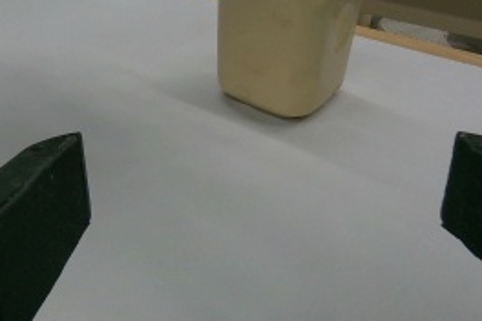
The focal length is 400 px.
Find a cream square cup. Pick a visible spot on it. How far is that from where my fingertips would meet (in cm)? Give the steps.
Where the fingertips would meet: at (262, 146), depth ≈ 11.2 cm
Cream square cup: at (291, 20), depth ≈ 23.8 cm
Forward = object depth − fingertip depth = 23.8 − 11.2 = 12.6 cm
Right of the fingertips ≈ 2.7 cm
Down from the fingertips ≈ -6.8 cm
Straight-line distance = √(forward² + right² + down²) = √(12.6² + 2.7² + (-6.8)²) = 14.6 cm
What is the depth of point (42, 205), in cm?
7.5
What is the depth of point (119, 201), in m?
0.21
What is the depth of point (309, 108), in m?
0.28
